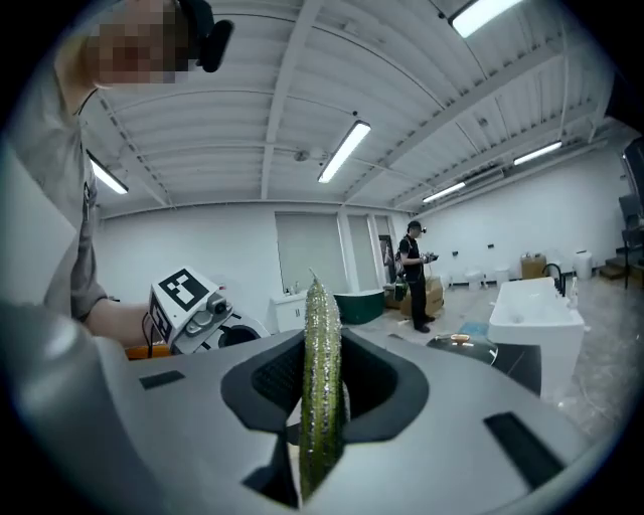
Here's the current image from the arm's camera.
**depth of the surface at [316, 222] relative to the cucumber at [320, 361], how much more
[m] Leave out the unit.**
3.51

**Camera distance of the person at [415, 267] (m)? Leave out the unit.**
2.01

**how about the surface at [426, 285], is it farther than 1.5 m from the camera**
Yes.

**what is distance of the surface at [462, 251] to the camera
[m] Leave out the unit.**
3.74

